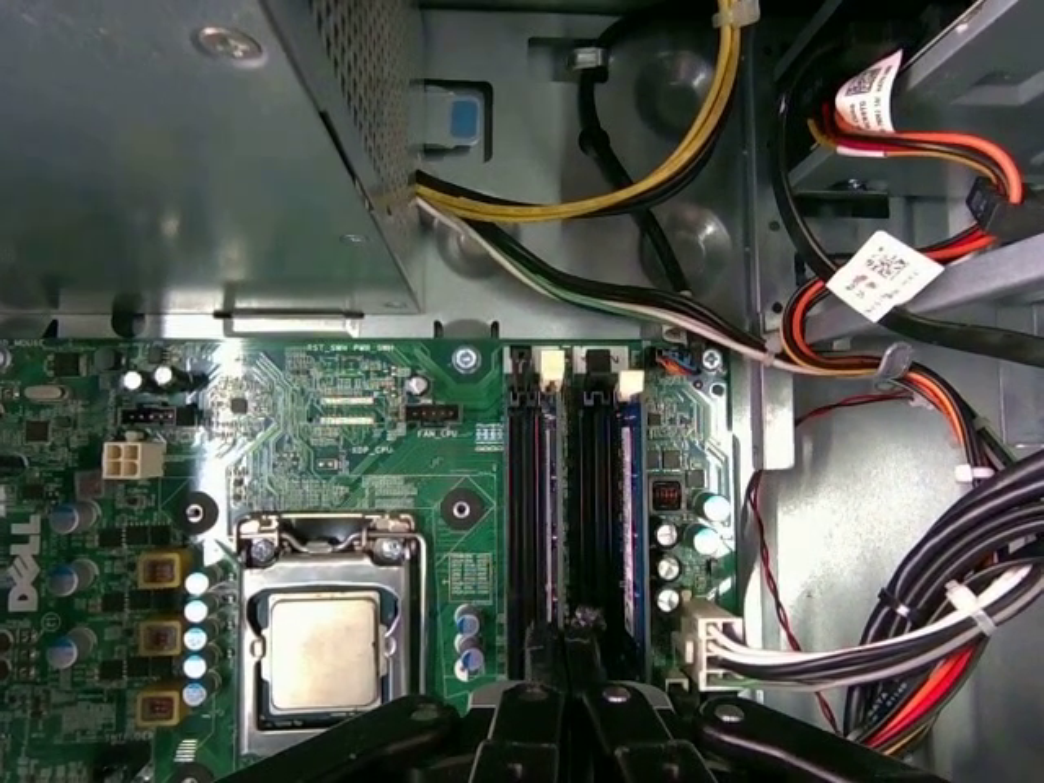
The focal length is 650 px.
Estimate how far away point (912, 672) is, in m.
0.139
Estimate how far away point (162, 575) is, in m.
0.173
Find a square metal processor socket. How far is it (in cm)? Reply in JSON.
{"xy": [323, 635], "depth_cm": 17.6}
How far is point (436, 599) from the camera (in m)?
0.184
